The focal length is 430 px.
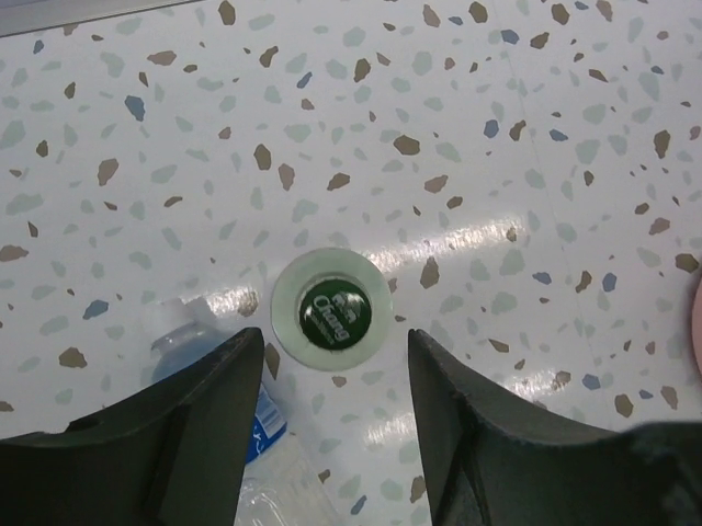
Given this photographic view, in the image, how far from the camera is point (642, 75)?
0.358m

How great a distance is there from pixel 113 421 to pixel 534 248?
32.7 centimetres

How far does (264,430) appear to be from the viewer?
10.40 inches

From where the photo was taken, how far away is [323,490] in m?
0.314

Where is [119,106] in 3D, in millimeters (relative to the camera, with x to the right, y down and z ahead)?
(-181, -121, 320)

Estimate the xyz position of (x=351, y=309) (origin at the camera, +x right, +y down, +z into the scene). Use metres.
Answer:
(-0.002, 0.016, 0.157)

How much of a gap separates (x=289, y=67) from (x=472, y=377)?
0.308m

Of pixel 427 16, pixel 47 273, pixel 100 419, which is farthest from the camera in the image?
pixel 427 16

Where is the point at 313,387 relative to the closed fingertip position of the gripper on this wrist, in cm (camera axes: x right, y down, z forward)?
(-2.5, 6.6, 17.0)

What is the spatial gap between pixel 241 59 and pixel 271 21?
4.0cm

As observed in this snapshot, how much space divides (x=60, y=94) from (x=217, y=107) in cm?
11.6

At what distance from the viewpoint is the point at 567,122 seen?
1.148 feet

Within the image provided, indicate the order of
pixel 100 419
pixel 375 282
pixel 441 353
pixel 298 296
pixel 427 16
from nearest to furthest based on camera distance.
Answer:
pixel 100 419 → pixel 441 353 → pixel 298 296 → pixel 375 282 → pixel 427 16

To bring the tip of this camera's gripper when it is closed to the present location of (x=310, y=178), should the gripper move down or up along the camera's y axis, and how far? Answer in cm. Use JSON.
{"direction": "up", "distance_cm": 9.2}

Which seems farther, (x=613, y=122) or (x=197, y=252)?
(x=613, y=122)

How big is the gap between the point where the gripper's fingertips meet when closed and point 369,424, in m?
0.197

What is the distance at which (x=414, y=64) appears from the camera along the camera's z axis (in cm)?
34.2

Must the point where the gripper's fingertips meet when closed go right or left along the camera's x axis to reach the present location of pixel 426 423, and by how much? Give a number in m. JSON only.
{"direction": "right", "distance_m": 0.026}

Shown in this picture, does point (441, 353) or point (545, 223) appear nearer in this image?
point (441, 353)

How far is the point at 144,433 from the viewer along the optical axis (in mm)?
66

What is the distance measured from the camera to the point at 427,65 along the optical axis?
13.50 inches

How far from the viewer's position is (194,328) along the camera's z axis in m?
0.284

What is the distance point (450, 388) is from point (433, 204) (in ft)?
0.850

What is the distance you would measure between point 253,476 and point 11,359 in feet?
0.656

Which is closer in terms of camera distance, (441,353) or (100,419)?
(100,419)

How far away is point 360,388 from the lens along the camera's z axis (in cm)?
32.1

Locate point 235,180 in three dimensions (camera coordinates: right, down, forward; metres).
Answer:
(-0.093, -0.065, 0.324)
